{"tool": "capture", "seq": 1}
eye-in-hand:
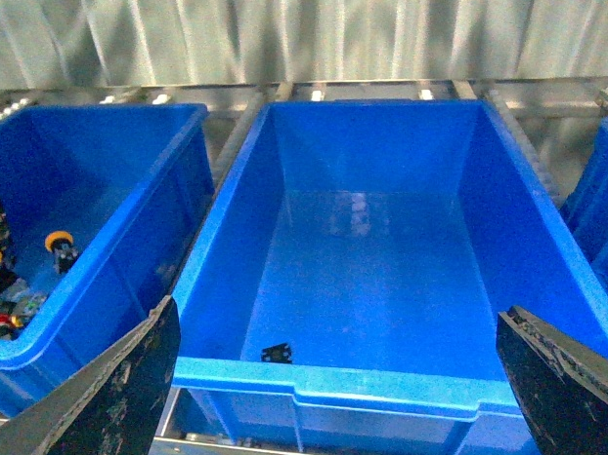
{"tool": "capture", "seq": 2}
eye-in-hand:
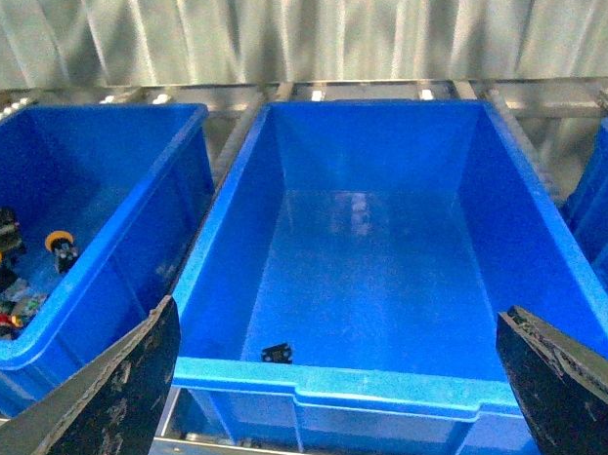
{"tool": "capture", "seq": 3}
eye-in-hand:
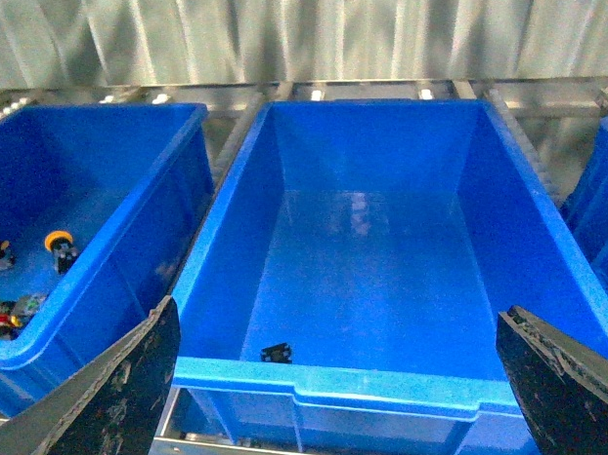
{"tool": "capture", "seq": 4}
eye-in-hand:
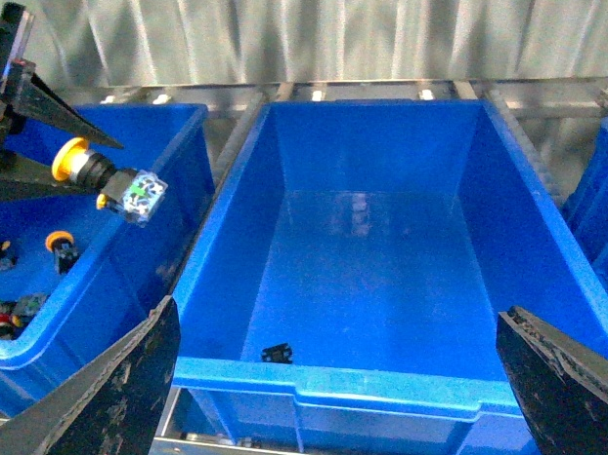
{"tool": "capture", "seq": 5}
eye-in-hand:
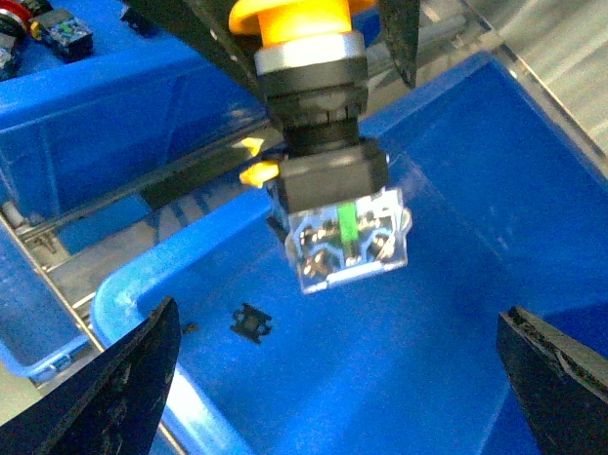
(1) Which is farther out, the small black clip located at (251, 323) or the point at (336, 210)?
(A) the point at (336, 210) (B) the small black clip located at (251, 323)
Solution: B
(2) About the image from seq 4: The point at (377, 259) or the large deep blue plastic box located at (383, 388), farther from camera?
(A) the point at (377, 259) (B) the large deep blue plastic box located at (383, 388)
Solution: A
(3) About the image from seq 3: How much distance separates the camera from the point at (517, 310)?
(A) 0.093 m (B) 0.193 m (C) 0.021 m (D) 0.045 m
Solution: A
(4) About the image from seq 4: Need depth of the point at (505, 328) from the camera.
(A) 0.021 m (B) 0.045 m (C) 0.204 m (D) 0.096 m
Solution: D
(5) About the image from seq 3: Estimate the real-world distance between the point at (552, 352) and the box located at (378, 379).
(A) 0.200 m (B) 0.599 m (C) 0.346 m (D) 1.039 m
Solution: A
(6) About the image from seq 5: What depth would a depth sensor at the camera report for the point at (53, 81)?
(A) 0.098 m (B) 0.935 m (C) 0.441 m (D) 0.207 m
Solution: D
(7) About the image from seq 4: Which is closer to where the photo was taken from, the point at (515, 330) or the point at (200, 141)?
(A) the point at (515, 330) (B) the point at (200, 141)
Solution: A
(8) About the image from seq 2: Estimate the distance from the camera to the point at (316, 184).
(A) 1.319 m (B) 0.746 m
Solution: B
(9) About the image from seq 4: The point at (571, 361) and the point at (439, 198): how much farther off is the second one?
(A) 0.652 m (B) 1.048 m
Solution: A
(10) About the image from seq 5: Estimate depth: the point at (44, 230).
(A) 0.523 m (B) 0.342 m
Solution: B
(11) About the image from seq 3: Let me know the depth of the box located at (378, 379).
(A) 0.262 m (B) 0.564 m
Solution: A
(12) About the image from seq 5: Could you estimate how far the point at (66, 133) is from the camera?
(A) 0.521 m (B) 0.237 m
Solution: B
